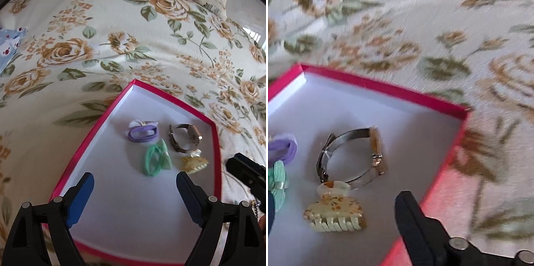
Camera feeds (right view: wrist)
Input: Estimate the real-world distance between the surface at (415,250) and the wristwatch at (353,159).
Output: 13.9 centimetres
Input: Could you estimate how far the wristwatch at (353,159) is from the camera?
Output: 21.6 centimetres
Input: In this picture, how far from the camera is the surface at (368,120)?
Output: 24.5 centimetres
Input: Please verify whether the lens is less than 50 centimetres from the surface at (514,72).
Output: Yes
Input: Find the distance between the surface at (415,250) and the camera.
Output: 8.8 centimetres
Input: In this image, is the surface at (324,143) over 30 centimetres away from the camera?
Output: No
